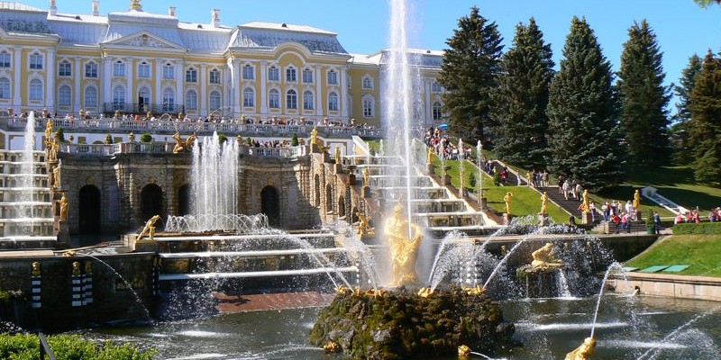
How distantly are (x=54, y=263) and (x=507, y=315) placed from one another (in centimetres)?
1376

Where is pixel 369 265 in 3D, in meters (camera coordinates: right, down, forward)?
(0.29, 2.61, 22.11)

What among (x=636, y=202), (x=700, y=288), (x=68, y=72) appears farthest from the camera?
(x=68, y=72)

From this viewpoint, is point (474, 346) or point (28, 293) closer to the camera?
point (474, 346)

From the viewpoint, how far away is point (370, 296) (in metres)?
17.2

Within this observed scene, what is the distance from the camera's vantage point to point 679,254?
2988cm

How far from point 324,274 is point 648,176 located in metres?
33.9

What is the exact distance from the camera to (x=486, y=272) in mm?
27875

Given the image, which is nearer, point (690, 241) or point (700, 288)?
point (700, 288)

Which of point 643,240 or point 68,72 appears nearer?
point 643,240

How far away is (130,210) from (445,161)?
828 inches

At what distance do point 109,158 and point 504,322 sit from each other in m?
27.2

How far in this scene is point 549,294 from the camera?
89.2 feet

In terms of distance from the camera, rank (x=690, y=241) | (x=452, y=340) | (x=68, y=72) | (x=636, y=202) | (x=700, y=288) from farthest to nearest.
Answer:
(x=68, y=72), (x=636, y=202), (x=690, y=241), (x=700, y=288), (x=452, y=340)

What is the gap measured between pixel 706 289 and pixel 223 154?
24.7 meters

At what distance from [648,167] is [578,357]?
1830 inches

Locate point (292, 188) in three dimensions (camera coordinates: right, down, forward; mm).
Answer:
(-3904, 491, 41844)

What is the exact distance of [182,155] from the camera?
3853 centimetres

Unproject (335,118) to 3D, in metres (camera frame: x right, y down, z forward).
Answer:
(-2.25, -5.61, 66.25)

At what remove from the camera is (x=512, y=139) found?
51781mm

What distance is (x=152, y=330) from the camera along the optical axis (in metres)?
20.7

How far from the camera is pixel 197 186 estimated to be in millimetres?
38781

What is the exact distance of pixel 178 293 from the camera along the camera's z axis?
24.4 meters
